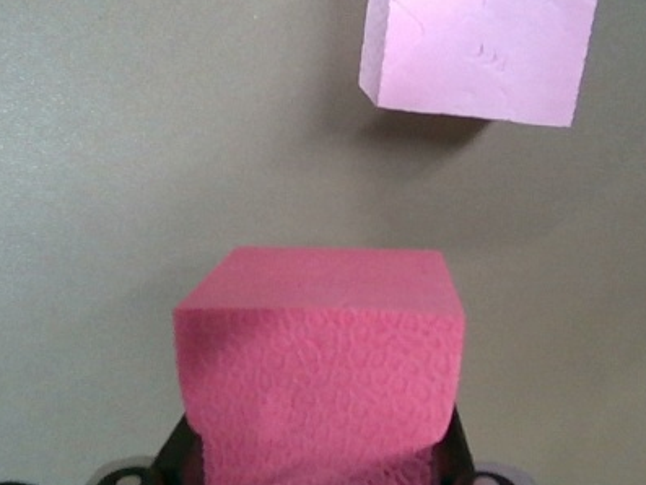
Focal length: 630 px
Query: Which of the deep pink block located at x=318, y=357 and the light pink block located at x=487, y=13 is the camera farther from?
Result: the light pink block
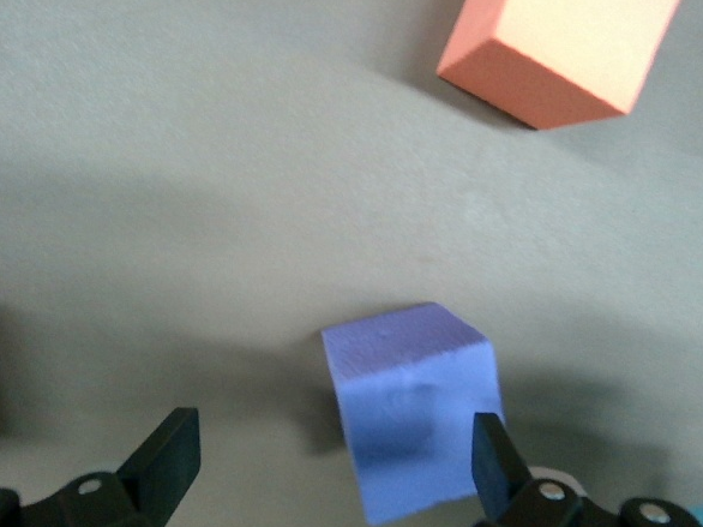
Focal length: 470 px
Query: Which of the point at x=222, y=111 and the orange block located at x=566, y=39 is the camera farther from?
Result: the point at x=222, y=111
